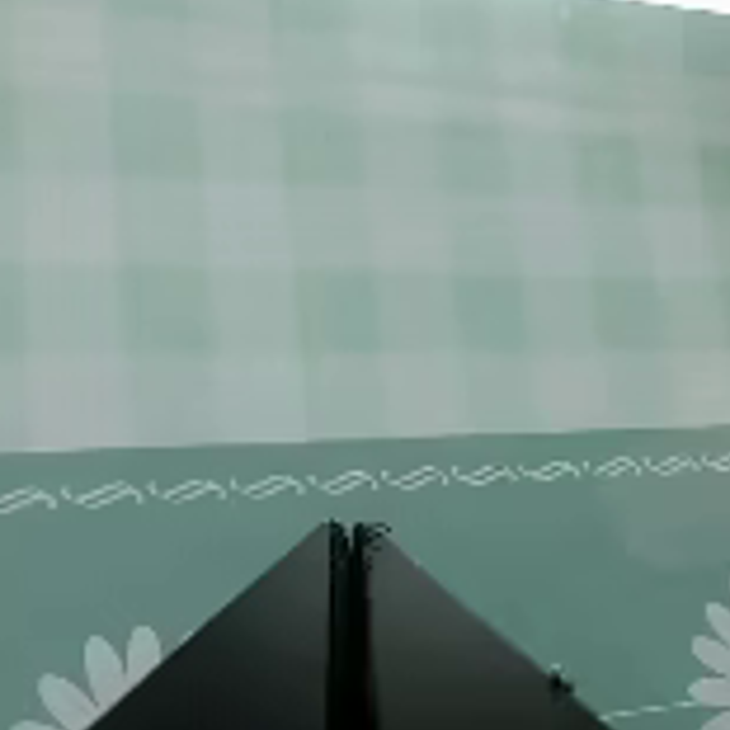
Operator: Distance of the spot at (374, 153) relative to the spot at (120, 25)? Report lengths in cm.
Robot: 12.7 cm
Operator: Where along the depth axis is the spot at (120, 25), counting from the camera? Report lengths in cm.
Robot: 50.2 cm
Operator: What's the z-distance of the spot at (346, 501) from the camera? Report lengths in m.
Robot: 0.488 m
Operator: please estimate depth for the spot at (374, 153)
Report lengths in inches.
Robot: 21.1 in
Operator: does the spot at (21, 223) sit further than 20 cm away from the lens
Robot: yes
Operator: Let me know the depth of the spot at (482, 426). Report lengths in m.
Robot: 0.522 m
